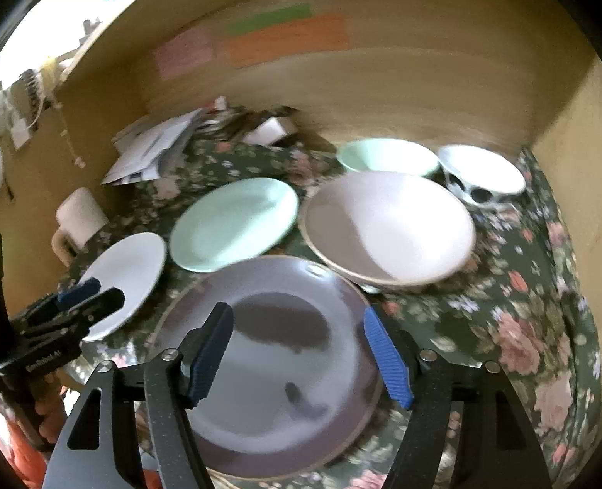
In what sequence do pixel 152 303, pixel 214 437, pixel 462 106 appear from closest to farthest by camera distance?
pixel 214 437
pixel 152 303
pixel 462 106

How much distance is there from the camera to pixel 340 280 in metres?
0.19

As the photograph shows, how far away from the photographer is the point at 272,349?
17.8 centimetres

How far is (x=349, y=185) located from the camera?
0.25 m

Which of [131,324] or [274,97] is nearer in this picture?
[131,324]

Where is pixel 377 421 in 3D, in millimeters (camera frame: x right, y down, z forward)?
(52, 118, 122)

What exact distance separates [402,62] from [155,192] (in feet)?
1.51

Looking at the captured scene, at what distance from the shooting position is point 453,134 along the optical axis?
0.30 metres

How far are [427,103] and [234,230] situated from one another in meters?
0.35

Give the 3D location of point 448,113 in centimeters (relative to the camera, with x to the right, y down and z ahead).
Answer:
(23.3, -20.8, 28.1)

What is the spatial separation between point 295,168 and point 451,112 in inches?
10.75

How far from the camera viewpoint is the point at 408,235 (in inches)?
9.21

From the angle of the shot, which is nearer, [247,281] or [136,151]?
[247,281]

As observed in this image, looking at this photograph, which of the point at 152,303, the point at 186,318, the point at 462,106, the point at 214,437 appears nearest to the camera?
the point at 214,437

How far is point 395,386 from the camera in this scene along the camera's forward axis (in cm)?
6.8

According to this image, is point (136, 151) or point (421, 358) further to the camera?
point (136, 151)

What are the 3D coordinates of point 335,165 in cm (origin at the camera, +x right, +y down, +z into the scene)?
(5.6, -12.6, 36.5)

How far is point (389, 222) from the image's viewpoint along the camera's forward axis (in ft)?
0.82

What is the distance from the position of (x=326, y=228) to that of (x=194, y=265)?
6.29 inches

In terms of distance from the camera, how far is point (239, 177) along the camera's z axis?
354 millimetres

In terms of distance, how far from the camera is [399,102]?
302mm

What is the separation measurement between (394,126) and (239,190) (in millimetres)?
274

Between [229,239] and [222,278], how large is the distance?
0.09 meters
